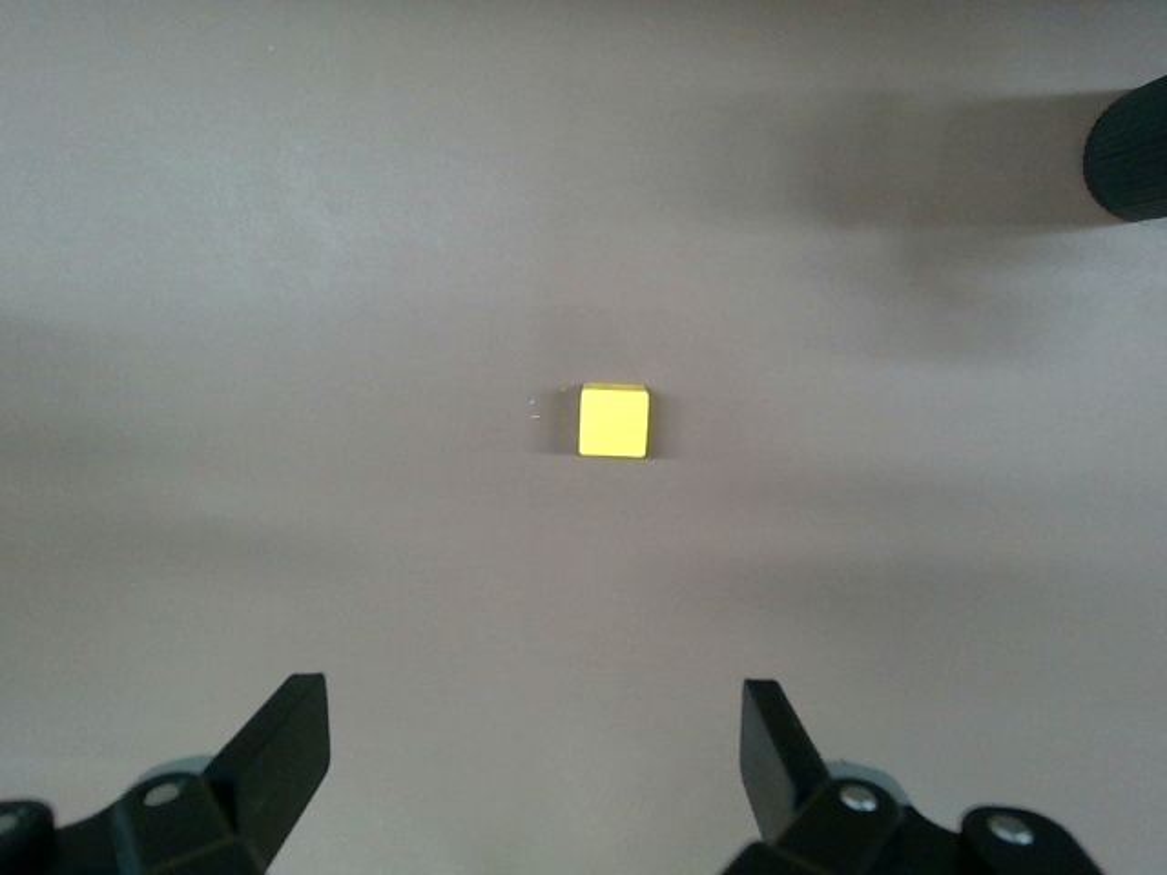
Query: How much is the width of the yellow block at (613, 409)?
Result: 49 mm
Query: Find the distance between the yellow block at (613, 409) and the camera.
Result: 518 mm
